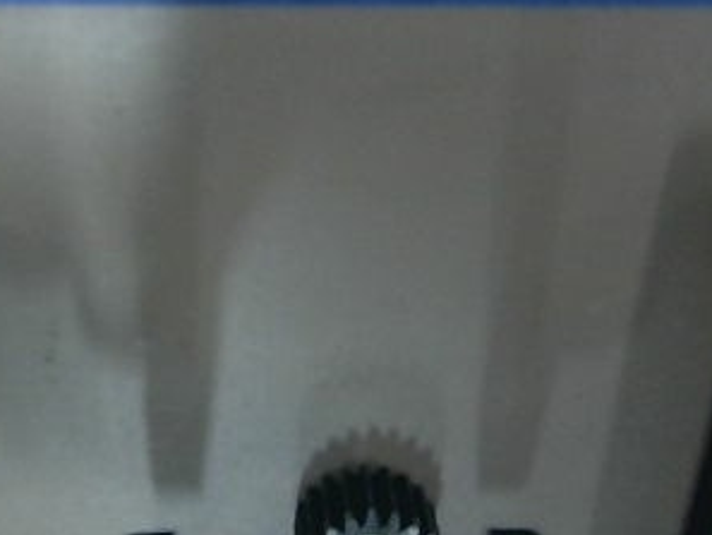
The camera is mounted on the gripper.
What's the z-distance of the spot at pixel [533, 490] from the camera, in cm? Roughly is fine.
17 centimeters.
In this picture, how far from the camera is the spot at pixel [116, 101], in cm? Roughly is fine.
14 centimeters.
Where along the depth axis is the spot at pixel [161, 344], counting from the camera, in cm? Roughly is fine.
16 centimeters.
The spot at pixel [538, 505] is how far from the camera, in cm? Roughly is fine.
18 centimeters.
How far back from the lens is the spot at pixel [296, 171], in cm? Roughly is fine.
15 centimeters.
